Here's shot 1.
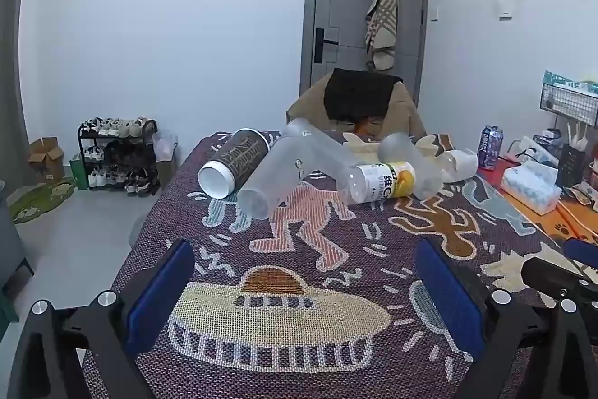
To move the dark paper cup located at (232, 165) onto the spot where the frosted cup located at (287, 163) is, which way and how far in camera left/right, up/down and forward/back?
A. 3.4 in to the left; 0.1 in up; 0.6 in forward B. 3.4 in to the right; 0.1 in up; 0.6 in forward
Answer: B
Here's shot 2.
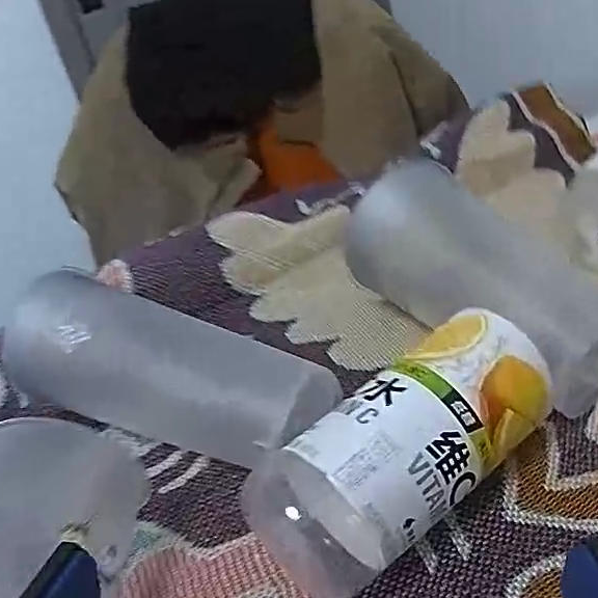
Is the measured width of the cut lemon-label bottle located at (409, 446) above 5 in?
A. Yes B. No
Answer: B
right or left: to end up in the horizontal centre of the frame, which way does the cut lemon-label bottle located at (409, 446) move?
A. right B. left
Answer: B
